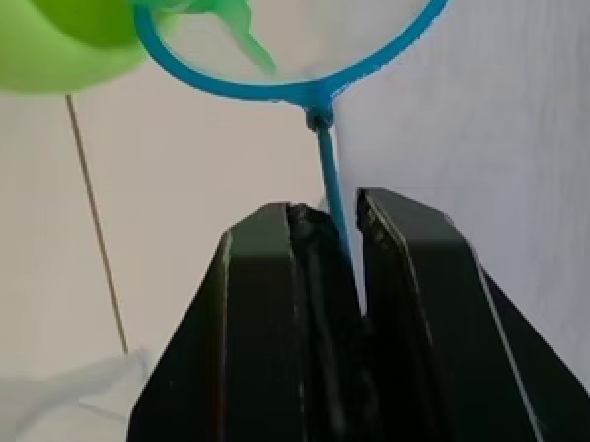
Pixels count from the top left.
Q1. How far away does point (500, 16) sit from the point where this was shot?
A. 64.4 cm
B. 31.5 cm
C. 131.8 cm
A1. A

Q2. Measure the straight-line distance from point (105, 267) to point (423, 279).
A. 27.1 cm
B. 50.3 cm
A2. A

Q3. Under 40 cm from the camera, point (519, 160)?
A. No
B. Yes
A3. A

Q4. I need to know if point (464, 251) is closer than 4 cm to the camera.
A. No
B. Yes
A4. A

Q5. How far is point (409, 245) from where the picture was taken?
A. 16.2 cm
B. 7.5 cm
C. 35.4 cm
D. 77.1 cm
A5. B

